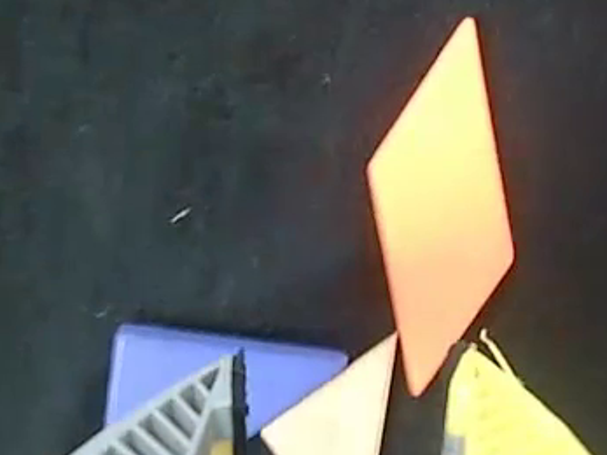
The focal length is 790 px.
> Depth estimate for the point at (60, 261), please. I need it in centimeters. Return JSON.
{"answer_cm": 16.0}
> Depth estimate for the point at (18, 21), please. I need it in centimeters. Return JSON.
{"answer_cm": 16.0}
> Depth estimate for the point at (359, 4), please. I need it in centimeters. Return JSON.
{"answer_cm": 16.3}
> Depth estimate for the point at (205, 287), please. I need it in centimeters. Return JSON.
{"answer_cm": 16.2}
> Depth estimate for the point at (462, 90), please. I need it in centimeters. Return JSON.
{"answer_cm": 16.2}
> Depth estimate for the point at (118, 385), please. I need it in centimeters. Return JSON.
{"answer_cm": 15.5}
